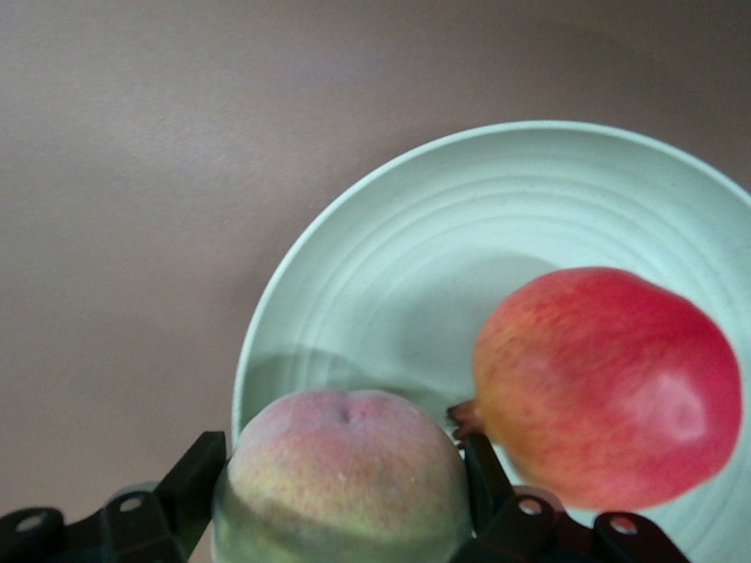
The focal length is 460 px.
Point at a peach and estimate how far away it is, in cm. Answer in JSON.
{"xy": [337, 475], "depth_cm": 11.9}
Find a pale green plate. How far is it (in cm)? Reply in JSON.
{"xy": [379, 299], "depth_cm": 18.7}
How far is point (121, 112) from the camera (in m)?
0.19
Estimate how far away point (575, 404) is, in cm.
12.9
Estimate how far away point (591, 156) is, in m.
0.17
